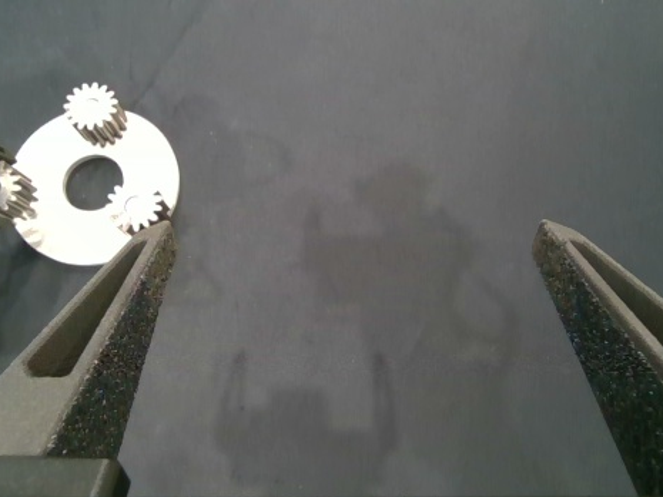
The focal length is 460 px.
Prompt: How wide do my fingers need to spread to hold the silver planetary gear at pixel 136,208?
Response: Side to side, the width of the silver planetary gear at pixel 136,208 is about 2.8 cm.

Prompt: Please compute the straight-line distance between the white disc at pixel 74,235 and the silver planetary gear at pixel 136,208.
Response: The direct distance between the white disc at pixel 74,235 and the silver planetary gear at pixel 136,208 works out to 5.4 cm.

